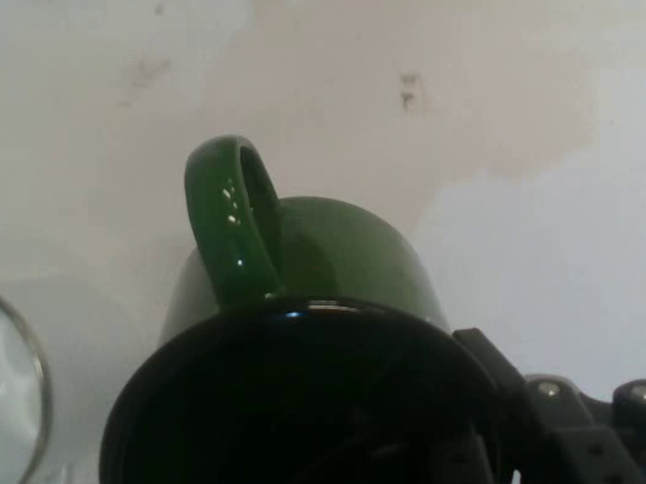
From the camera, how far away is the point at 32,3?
1.171ft

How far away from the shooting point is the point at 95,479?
13.53 inches

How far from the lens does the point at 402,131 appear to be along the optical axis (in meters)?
0.32

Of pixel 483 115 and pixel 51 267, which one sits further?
pixel 51 267

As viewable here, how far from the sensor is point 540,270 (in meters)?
0.31

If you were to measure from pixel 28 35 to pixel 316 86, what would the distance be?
0.14 metres

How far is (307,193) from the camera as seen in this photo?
0.33 metres

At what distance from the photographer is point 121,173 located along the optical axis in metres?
0.35

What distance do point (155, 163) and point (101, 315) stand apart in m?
0.07

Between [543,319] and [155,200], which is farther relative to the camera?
[155,200]

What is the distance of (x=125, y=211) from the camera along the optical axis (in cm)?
34.6

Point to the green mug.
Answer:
(349, 259)

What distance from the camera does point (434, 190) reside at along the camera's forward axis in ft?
1.04

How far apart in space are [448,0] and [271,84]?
0.273 ft

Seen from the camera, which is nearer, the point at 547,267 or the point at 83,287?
the point at 547,267

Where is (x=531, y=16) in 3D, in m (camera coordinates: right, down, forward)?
(0.086, -0.093, 0.309)

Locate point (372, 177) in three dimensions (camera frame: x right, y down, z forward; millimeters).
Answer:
(22, -28, 322)

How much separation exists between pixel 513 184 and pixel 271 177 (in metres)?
0.10
